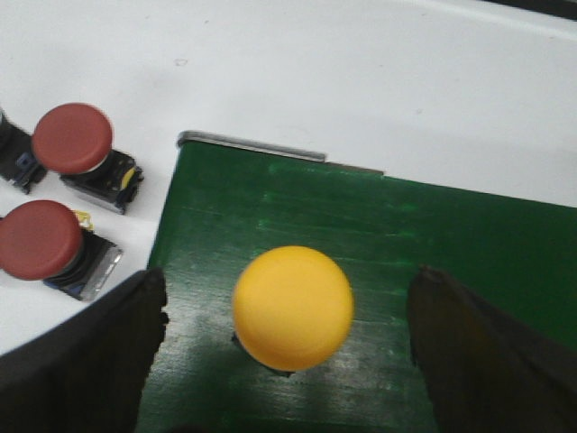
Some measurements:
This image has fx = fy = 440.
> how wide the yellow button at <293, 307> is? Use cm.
I'd put it at 3.9 cm.
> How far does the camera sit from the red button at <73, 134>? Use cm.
It's 22.2 cm away.
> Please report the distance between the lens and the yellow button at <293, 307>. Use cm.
It's 14.0 cm away.
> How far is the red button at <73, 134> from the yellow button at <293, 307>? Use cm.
I get 15.1 cm.
